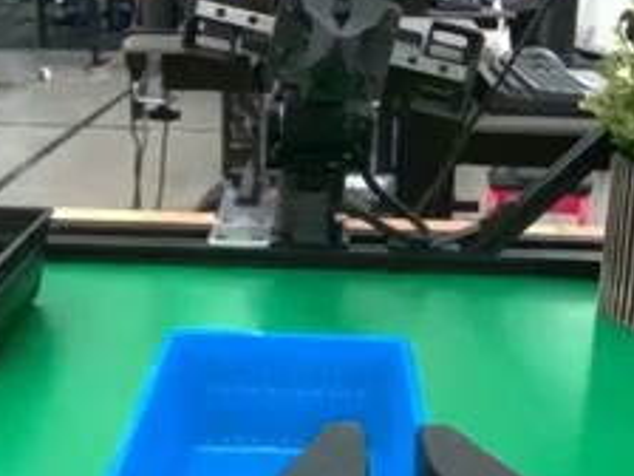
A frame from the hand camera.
Which of these is closer to the viewer: the blue basket at pixel (253, 437) or point (527, 281)? the blue basket at pixel (253, 437)
What distance is there between the blue basket at pixel (253, 437) and point (530, 171)? roughly 84.2 cm
Depth reading at point (607, 349)? roughly 62.3 cm
Who's closer to the camera, point (527, 400) or point (202, 270)? point (527, 400)
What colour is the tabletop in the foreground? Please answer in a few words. Bright green.
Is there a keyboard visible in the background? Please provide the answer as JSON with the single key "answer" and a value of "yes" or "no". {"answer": "yes"}
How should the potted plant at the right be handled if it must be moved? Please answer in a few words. Grip its container and keep it upright.
